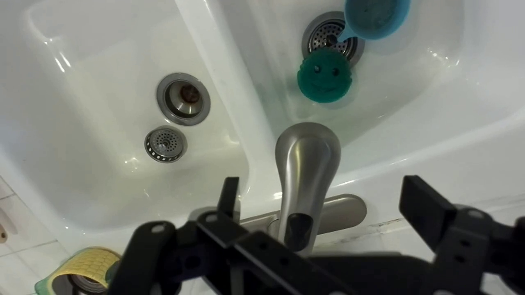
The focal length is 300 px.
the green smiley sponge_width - 10cm
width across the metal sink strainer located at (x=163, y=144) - 9cm
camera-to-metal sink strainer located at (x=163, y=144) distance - 66cm
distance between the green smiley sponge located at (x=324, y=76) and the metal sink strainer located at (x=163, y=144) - 37cm
